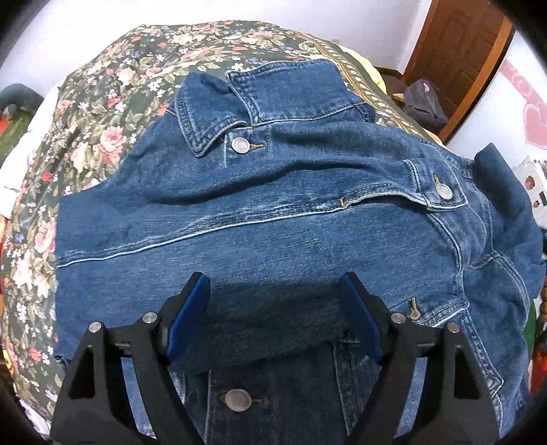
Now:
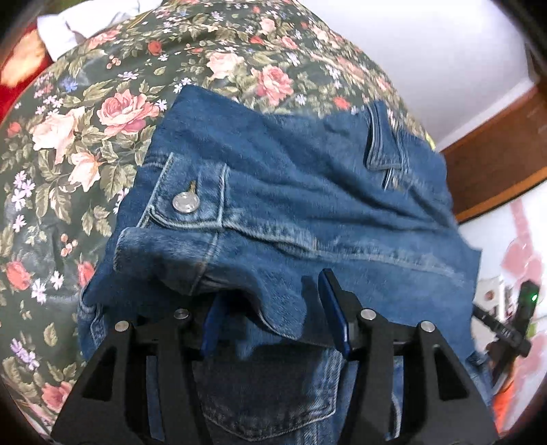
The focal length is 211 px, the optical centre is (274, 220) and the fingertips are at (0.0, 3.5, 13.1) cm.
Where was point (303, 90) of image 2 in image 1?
[132, 128]
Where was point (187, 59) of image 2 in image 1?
[65, 169]
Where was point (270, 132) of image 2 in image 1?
[100, 200]
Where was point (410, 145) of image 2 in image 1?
[254, 83]
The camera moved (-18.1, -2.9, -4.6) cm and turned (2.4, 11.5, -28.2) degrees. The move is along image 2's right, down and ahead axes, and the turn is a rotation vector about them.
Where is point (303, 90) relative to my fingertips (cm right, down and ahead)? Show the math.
In image 1: (132, 128)
Lens distortion: too large to triangulate
Depth by eye ≈ 22.6 cm
Right of the camera ≈ 3.7 cm
Down from the camera ≈ -16.2 cm
From the fingertips = (right, down, depth) - fingertips = (3.7, -16.2, 22.6) - (0.0, 3.5, 13.1) = (3.7, -19.7, 9.5) cm
Between the fingers? no
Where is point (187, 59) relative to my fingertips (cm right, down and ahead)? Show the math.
In image 1: (65, 169)
Lens distortion: too large to triangulate
Depth by eye ≈ 18.7 cm
Right of the camera ≈ -10.8 cm
Down from the camera ≈ -19.9 cm
From the fingertips = (right, down, depth) - fingertips = (-10.8, -19.9, 18.7) - (0.0, 3.5, 13.1) = (-10.8, -23.4, 5.6) cm
Between the fingers? no
